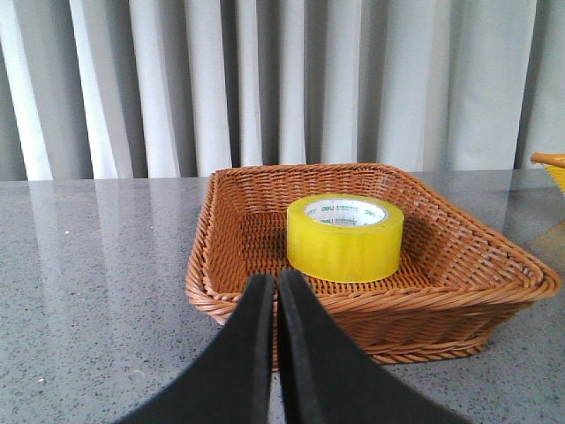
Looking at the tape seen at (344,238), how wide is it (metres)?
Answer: Approximately 0.105 metres.
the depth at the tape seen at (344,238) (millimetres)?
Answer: Approximately 369 millimetres.
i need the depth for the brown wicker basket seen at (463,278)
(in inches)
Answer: Approximately 14.0 inches.
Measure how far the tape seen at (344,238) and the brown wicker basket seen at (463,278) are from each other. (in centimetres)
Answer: Approximately 10.1 centimetres.
